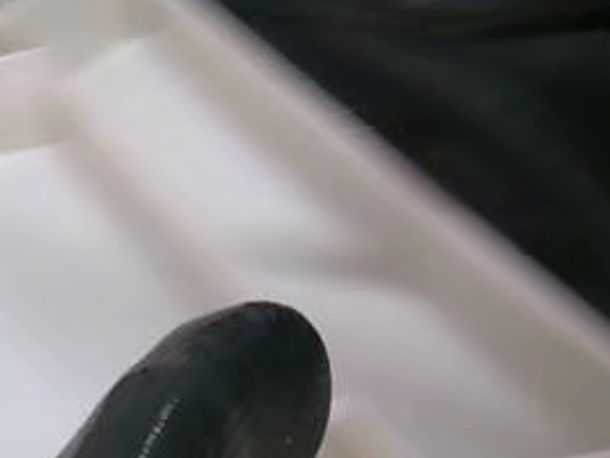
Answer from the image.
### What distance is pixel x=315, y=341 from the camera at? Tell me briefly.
Around 4.0 inches.

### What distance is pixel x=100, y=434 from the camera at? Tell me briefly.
Depth: 2.8 inches.

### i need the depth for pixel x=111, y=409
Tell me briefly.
That's 2.9 inches.

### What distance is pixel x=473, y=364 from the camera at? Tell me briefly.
Somewhere near 8.0 inches.

